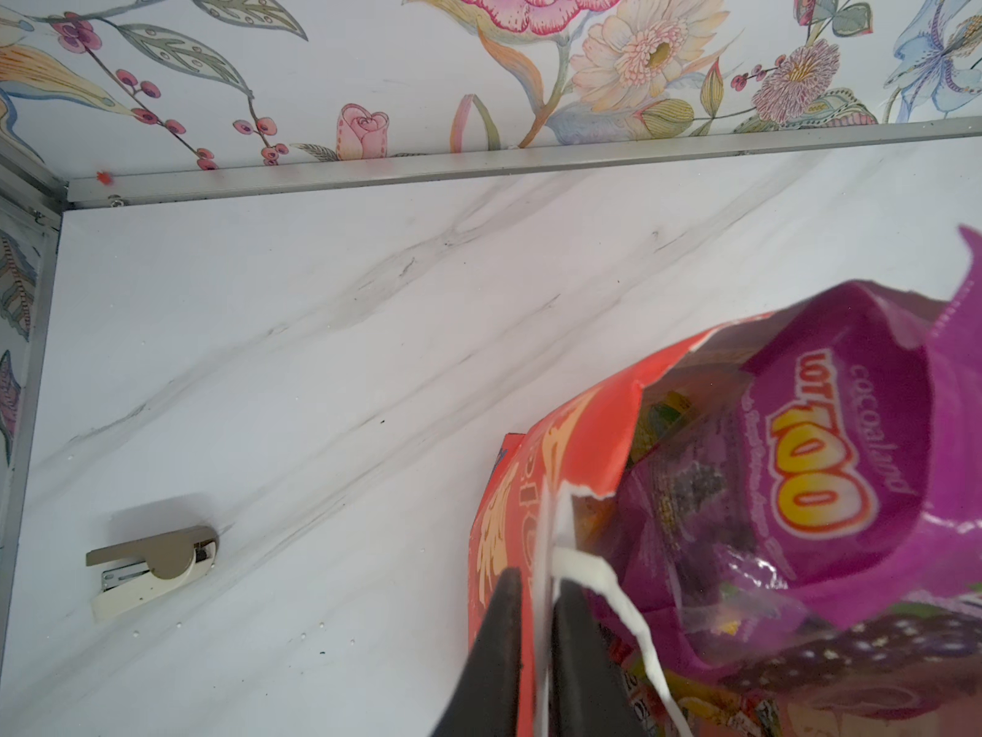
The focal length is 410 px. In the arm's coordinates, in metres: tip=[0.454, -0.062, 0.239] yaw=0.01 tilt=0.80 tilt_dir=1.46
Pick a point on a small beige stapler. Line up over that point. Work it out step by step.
Small beige stapler: pixel (176, 556)
Going straight down, the gripper lands at: (537, 593)
Offset right in the image ≈ -0.204 m
Offset up in the image ≈ -0.008 m (as if seen from straight overhead; perspective puts the point's pixel above the landing spot)
Image right, in the arm's axes = (cos(yaw), sin(yaw)) = (cos(0.01), sin(0.01)) = (1.000, 0.010)
Image up, in the arm's axes = (-sin(yaw), cos(yaw)) = (-0.010, 1.000)
Move = offset right * image right + offset up * image up = -0.204 * (1.000, 0.010) + (-0.008) * (-0.010, 1.000) = (-0.204, -0.010) m
New position = tip + move = (0.454, -0.062) + (-0.204, -0.010) = (0.250, -0.072) m
Length of the move = sqrt((-0.204)^2 + (-0.010)^2) = 0.204 m
Lined up to begin with (within 0.02 m)? 0.204 >= 0.02, so no
